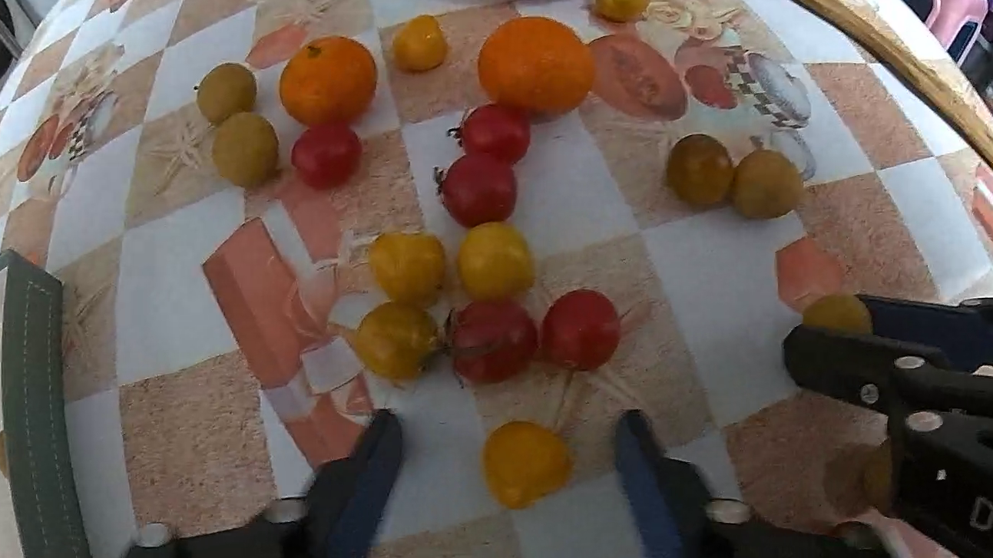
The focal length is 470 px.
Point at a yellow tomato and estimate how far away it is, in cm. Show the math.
Pixel: (492, 259)
Edge pixels: (482, 224), (505, 297)
Size in pixels = √((505 − 482)² + (297 − 224)²) = 77 px
Actual size ≈ 2.0 cm
Depth = focal length × actual size / size in pixels = 470 × 2.0 / 77 = 12.2 cm
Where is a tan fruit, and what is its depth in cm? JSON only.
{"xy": [227, 90], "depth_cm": 14.9}
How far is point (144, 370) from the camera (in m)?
0.13
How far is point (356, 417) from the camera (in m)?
0.12
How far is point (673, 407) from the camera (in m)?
0.13
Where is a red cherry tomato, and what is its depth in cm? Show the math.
Pixel: (581, 328)
Edge pixels: (581, 289), (581, 369)
Size in pixels = 369 − 289 = 80 px
Actual size ≈ 2.0 cm
Depth = focal length × actual size / size in pixels = 470 × 2.0 / 80 = 11.8 cm
